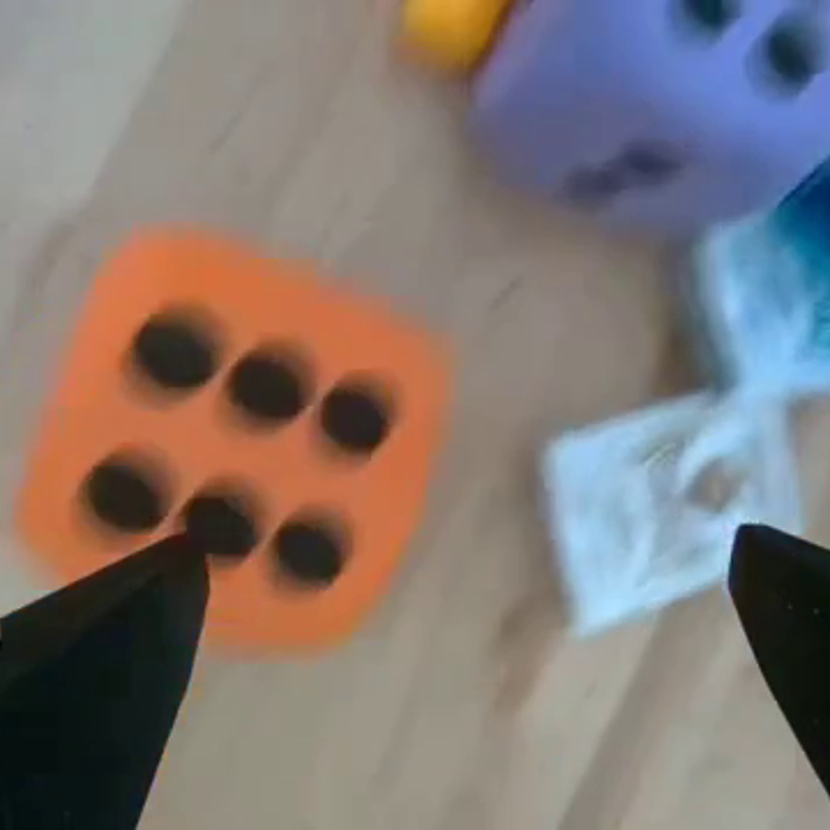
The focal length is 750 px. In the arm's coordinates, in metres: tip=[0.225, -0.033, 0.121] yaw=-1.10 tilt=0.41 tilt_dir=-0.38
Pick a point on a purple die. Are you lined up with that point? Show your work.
Purple die: at (662, 107)
Going straight down, the gripper lands at: (301, 453)
Gap right in the picture ~ 0.071 m
Gap up in the picture ~ 0.086 m
Picture right, in the arm's axes = (cos(yaw), sin(yaw)) = (cos(-1.10), sin(-1.10)) = (0.454, -0.891)
Picture up, in the arm's axes = (-sin(yaw), cos(yaw)) = (0.891, 0.454)
Move = gap right * picture right + gap up * picture up = 0.071 * (0.454, -0.891) + 0.086 * (0.891, 0.454) = (0.109, -0.024) m
New position = tip + move = (0.225, -0.033) + (0.109, -0.024) = (0.334, -0.057) m
Length of the move = sqrt(0.109**2 + (-0.024)**2) = 0.112 m
Lined up (within 0.02 m)? 0.112 >= 0.02, so no
